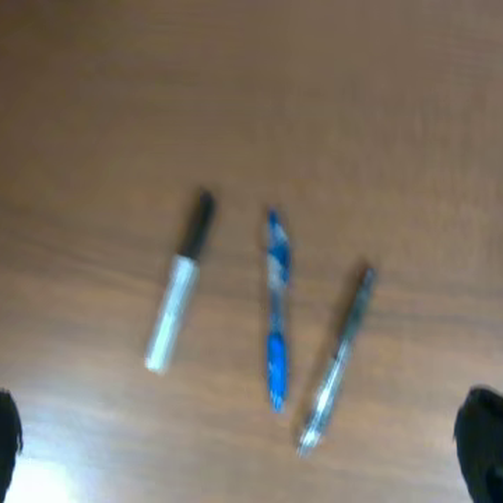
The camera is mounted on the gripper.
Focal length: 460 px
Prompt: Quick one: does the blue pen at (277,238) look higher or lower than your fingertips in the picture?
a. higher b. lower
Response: a.

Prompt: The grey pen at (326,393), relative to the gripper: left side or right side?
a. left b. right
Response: b.

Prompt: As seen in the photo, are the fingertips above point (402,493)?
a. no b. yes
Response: b.

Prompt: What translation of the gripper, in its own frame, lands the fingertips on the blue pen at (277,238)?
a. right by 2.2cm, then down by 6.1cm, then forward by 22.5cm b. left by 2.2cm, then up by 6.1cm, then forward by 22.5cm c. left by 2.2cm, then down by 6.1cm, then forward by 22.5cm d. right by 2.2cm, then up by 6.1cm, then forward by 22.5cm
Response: a.

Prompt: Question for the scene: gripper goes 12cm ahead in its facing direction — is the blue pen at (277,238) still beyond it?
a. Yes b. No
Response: a.

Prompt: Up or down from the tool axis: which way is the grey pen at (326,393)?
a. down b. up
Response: a.

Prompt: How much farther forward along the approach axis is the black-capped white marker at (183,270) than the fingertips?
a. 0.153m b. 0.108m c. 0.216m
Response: c.

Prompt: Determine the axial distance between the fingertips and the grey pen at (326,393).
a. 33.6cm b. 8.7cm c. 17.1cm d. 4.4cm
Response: c.

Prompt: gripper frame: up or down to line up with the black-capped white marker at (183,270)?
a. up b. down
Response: b.

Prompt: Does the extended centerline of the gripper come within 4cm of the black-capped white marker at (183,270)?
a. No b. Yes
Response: a.

